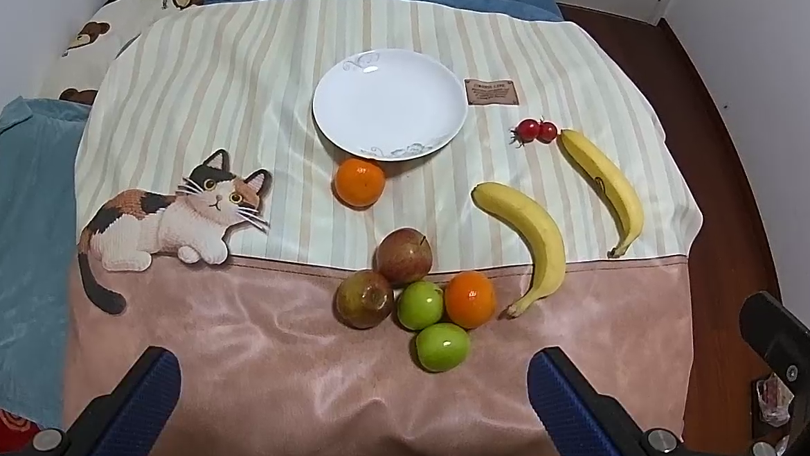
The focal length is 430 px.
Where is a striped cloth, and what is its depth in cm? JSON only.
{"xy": [228, 75], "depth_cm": 41.3}
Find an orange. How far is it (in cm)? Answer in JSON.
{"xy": [470, 294], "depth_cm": 29.4}
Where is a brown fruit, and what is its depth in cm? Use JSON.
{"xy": [404, 256], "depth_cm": 31.2}
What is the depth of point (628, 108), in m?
0.35
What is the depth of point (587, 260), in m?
0.32
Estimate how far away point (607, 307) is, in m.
0.30
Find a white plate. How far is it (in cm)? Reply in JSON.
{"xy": [385, 103], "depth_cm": 38.1}
